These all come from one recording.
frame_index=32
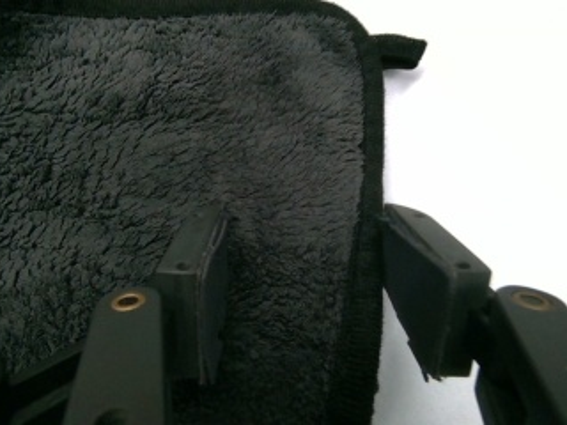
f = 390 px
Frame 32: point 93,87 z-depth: 11.1 cm
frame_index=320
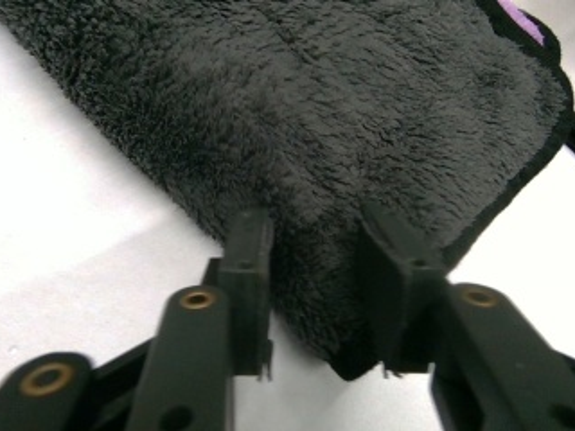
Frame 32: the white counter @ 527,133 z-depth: 14.3 cm
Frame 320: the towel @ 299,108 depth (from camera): 11.5 cm
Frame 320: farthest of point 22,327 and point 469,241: point 469,241
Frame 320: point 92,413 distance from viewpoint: 5.5 cm
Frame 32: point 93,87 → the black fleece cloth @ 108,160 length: 2.8 cm
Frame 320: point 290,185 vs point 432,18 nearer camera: point 290,185
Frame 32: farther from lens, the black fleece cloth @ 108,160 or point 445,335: the black fleece cloth @ 108,160
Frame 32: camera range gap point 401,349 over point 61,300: 2.8 cm
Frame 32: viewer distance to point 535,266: 12.4 cm
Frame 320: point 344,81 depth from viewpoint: 12.9 cm
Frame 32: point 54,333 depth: 8.3 cm
